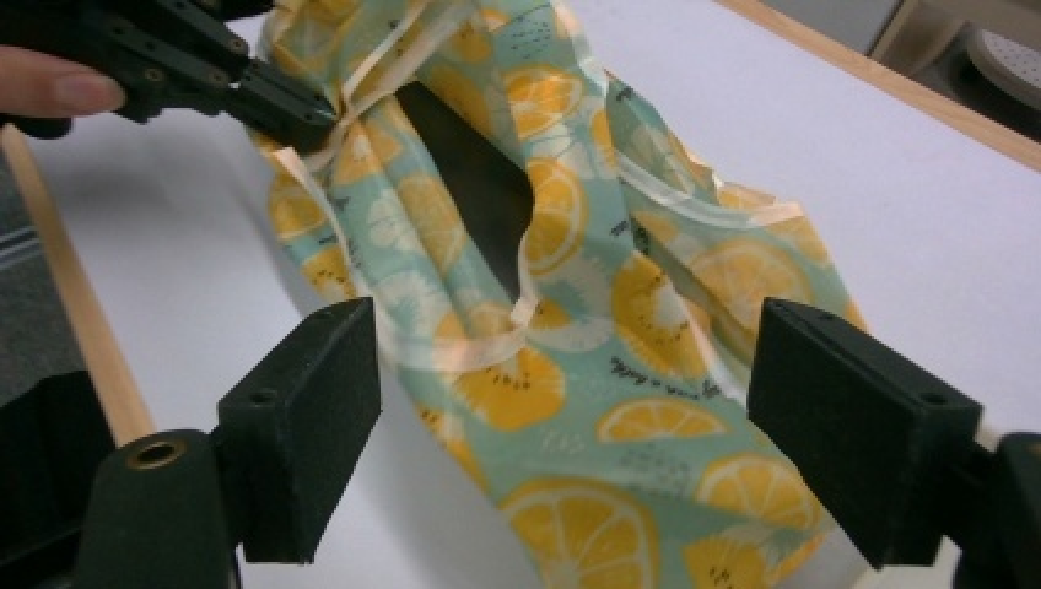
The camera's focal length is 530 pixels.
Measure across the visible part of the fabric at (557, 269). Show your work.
True span ≈ 14.5 cm
Edge pixels: (405, 388), (696, 162)
Span in pixels = sqrt((696 - 405)^2 + (388 - 162)^2) = 368 px
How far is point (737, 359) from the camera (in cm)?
19.7
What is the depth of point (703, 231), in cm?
19.6
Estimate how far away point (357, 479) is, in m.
0.20
